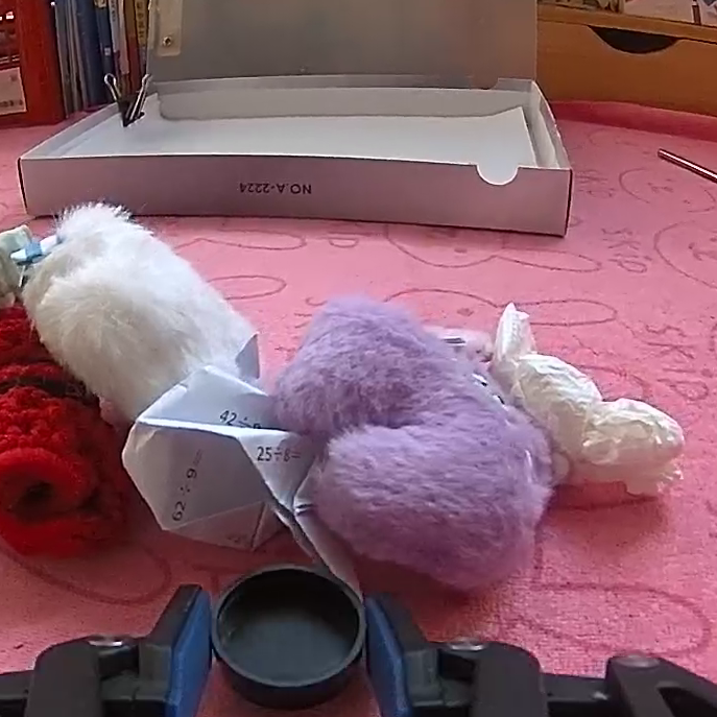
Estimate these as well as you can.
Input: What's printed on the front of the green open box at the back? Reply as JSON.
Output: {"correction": "the open box is white, not green", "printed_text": "NO.A-2224", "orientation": "upside down"}
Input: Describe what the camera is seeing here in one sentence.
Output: A gripper holding or hovering by a round black cap faces a row of soft fluffy and crumpled items on a pink cloth, with an open box and some books behind them.
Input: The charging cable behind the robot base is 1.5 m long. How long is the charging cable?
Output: The charging cable is 1.5 m long.
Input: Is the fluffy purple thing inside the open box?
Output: No, it's lying on the pink cloth in front of the box.
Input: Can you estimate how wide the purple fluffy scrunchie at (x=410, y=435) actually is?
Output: Measured across, the purple fluffy scrunchie at (x=410, y=435) comes to 7.5 cm.
